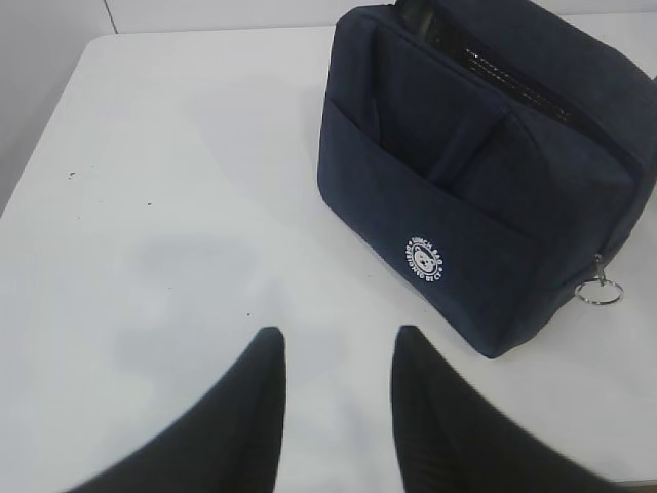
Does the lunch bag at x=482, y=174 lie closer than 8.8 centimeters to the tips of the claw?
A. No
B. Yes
A
